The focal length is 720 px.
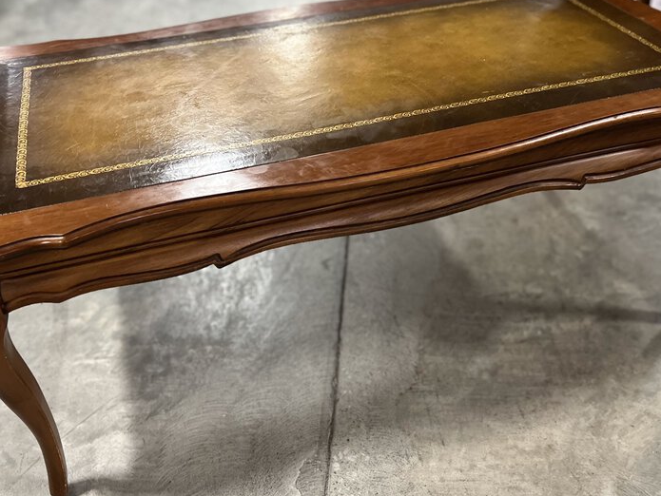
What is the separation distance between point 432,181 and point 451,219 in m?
0.93

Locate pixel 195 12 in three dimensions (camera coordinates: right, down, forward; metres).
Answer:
(-0.68, -1.19, 3.62)

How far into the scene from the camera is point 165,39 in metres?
1.81

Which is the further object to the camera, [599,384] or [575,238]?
[575,238]

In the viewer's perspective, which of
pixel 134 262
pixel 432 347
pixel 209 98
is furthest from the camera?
pixel 432 347

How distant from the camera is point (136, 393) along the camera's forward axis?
1777mm

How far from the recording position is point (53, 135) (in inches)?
57.5

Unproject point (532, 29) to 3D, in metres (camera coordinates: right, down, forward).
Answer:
(0.51, -0.55, 1.79)

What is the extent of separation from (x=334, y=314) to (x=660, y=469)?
2.88 ft

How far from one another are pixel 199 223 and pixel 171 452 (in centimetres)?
62

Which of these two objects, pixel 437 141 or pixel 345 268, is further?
pixel 345 268

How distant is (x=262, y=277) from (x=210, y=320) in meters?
0.22

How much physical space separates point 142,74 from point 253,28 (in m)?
0.35

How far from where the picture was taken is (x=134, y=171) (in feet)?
4.41

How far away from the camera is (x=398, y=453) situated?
63.3 inches

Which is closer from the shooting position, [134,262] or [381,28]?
[134,262]

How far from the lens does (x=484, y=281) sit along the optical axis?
2.06 m

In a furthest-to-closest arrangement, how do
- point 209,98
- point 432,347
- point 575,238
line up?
point 575,238 > point 432,347 > point 209,98

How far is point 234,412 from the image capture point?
1719 millimetres

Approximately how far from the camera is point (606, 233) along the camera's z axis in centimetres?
222

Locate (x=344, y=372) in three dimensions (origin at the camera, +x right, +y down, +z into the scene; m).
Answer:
(0.04, 0.31, 1.80)

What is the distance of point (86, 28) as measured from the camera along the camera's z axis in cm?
350

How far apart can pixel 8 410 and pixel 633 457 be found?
1.45 metres
